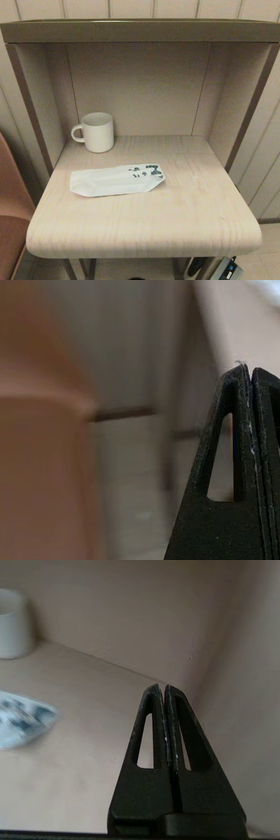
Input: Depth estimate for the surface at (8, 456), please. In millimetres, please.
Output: 685 millimeters.
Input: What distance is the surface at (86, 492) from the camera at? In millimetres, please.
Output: Approximately 653 millimeters.
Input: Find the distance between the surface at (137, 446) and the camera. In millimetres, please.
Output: Looks like 1130 millimeters.
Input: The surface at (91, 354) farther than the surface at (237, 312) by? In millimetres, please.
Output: Around 443 millimeters, I think.
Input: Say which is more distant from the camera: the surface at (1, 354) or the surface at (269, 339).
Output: That would be the surface at (1, 354).
